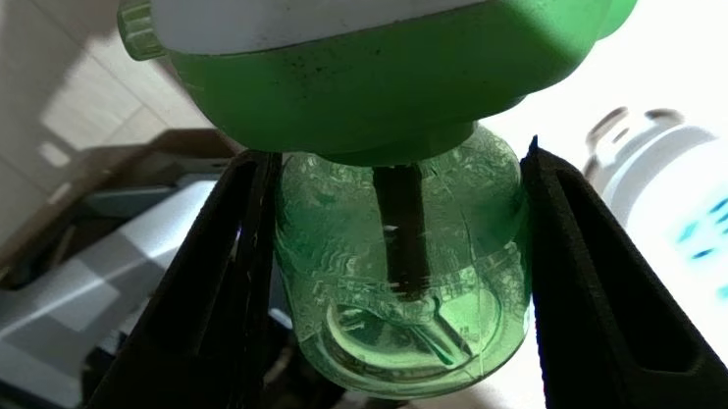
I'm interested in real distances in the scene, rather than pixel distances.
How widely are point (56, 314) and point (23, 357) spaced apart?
7.3 centimetres

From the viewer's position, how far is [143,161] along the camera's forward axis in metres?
0.95

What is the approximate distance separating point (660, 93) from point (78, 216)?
733 mm

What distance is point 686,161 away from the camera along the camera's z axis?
0.699 ft

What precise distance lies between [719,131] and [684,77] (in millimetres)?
31

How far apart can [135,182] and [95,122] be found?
0.532 feet

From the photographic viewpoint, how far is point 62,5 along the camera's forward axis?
33.87 inches

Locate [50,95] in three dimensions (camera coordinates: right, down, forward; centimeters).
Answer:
(-45.5, -15.8, 91.0)

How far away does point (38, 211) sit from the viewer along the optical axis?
0.98 metres

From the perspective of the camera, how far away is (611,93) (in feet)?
0.75

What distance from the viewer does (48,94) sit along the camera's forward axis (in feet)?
2.98

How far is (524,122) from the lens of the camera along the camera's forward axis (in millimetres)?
225

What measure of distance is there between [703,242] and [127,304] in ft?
2.27

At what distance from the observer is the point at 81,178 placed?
975 millimetres

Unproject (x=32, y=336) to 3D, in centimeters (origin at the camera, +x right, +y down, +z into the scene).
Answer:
(-39.7, 15.9, 75.8)

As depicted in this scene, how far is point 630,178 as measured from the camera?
0.22 metres

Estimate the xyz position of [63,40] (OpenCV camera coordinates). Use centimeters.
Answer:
(-42.3, -23.1, 88.1)
